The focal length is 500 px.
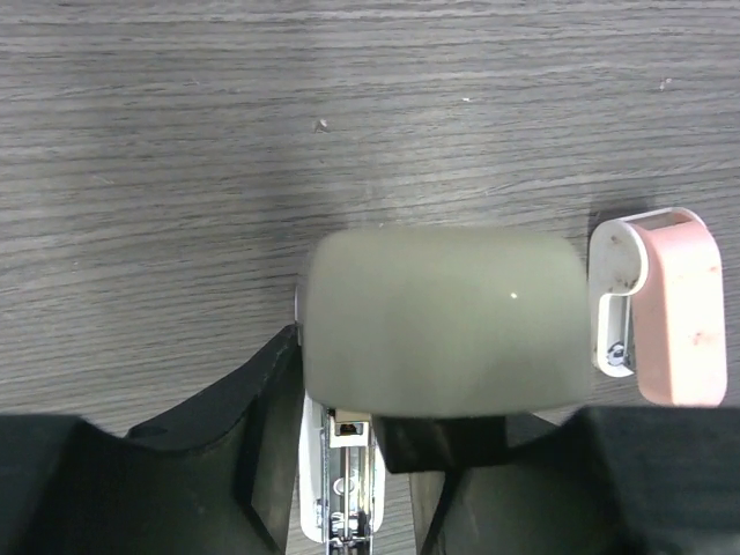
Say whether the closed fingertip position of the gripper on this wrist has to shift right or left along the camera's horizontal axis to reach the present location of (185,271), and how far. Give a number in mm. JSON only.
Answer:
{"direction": "left", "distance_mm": 48}

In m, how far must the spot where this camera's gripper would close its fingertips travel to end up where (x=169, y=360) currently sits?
0.056

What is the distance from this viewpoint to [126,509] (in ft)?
0.147

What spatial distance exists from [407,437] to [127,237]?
100 millimetres

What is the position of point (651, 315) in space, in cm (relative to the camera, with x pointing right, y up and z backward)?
(9.0, -1.2, -16.0)

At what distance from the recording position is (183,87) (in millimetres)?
130

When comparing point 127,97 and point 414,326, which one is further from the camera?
point 127,97

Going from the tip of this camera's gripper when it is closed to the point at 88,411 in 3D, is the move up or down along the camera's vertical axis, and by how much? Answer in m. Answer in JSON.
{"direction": "down", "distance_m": 0.022}

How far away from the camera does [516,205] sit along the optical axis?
168 millimetres

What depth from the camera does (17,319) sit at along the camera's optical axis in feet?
0.447

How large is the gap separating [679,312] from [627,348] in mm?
35

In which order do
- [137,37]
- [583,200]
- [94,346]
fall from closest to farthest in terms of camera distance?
[137,37] < [94,346] < [583,200]

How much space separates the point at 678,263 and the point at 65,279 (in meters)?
0.180

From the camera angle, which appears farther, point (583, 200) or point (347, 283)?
point (583, 200)

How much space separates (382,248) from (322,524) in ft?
0.373

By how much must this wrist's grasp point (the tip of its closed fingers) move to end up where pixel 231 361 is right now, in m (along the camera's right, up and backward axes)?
(-0.038, -0.008, -0.008)

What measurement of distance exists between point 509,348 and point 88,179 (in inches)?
4.57

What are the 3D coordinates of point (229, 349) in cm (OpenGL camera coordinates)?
(-4.4, -2.3, -15.6)

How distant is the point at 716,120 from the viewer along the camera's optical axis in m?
0.179

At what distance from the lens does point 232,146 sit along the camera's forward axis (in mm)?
138

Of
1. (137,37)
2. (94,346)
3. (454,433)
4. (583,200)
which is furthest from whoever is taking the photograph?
(583,200)

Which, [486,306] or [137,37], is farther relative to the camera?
[137,37]

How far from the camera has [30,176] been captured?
4.98 inches

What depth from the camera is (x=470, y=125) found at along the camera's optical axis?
15.5cm

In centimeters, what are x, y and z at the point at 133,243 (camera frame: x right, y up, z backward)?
(-6.6, 1.0, -13.8)

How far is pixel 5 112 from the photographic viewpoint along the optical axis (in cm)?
12.1
